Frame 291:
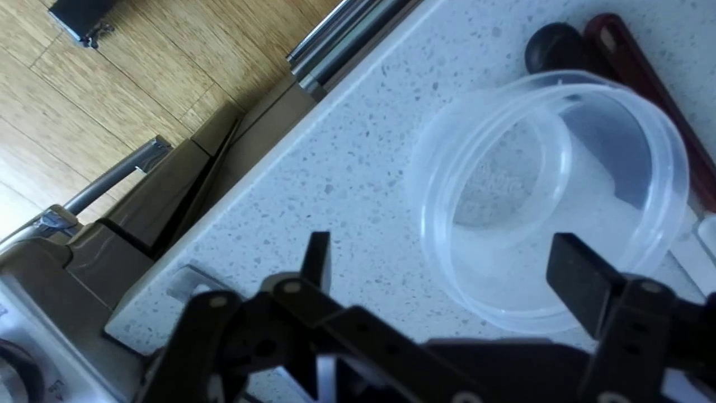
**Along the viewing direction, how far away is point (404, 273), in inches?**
9.9 inches

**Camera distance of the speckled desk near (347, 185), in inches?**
8.8 inches

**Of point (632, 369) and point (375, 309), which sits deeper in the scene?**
Point (375, 309)

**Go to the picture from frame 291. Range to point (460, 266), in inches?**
10.2 inches

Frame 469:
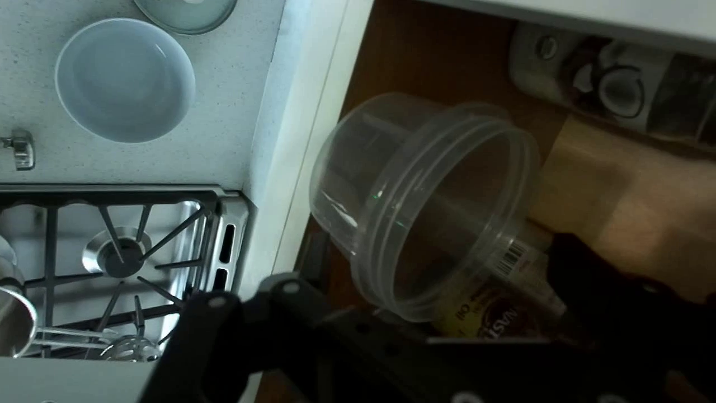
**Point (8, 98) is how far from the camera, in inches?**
21.8 inches

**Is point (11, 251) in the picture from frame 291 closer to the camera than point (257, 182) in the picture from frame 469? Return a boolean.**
True

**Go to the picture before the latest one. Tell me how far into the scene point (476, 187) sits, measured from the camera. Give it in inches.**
9.5 inches

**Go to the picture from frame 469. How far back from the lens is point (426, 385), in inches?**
2.8 inches

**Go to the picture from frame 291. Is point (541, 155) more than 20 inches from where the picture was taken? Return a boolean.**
False

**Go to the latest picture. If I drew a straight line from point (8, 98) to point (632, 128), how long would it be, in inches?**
28.2 inches

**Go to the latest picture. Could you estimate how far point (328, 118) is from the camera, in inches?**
8.8 inches

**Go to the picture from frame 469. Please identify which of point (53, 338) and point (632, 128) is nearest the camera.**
Point (632, 128)

